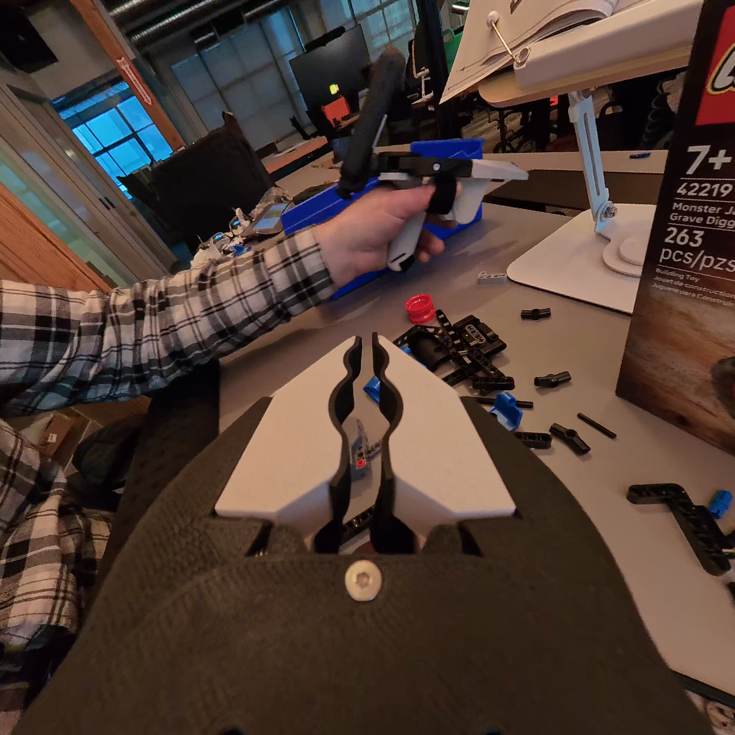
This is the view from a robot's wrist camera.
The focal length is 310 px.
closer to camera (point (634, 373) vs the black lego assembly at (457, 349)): point (634, 373)
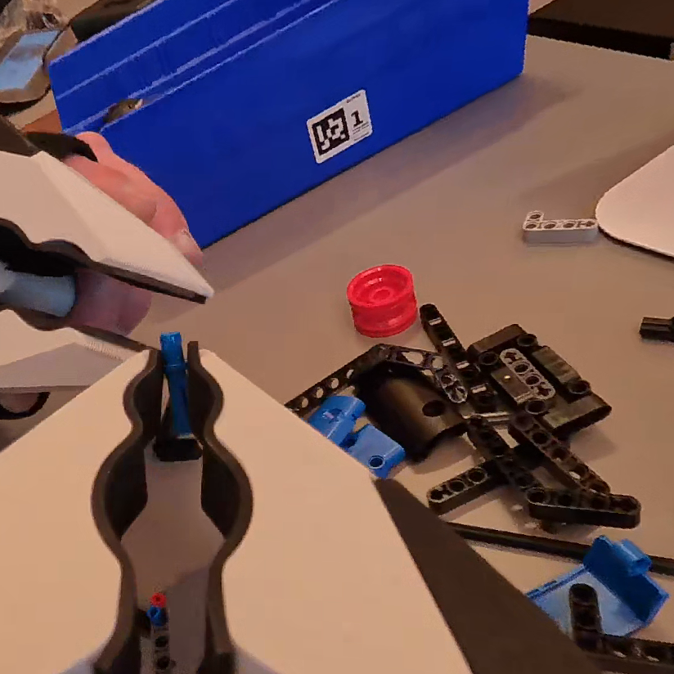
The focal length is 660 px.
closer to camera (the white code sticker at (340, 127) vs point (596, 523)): point (596, 523)
